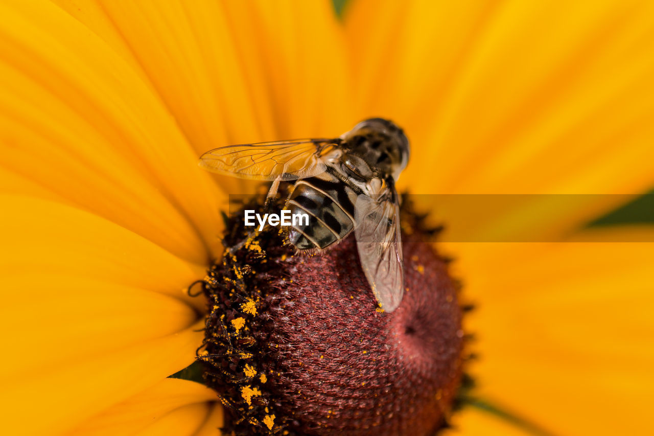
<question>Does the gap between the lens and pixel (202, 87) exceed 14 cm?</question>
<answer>no</answer>
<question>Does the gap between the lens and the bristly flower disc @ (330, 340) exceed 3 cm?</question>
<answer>yes</answer>
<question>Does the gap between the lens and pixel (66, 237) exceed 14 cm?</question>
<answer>no</answer>
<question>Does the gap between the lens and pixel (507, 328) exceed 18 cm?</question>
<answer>no</answer>
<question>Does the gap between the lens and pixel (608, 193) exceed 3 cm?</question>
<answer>yes</answer>
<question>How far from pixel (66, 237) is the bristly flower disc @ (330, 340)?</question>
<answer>That's roughly 0.018 m.</answer>
